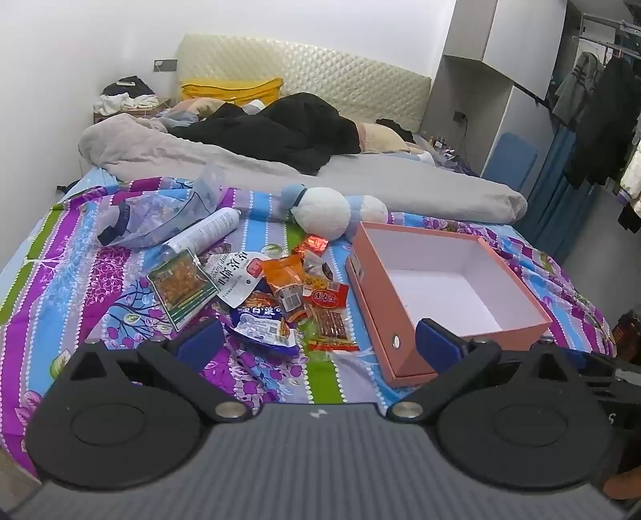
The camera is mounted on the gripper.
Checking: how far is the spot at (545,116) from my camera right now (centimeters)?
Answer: About 178.0 cm
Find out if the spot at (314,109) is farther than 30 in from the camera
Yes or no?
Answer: Yes
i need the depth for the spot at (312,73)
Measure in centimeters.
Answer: About 181.1 cm
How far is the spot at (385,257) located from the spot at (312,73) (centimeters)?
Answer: About 169.0 cm
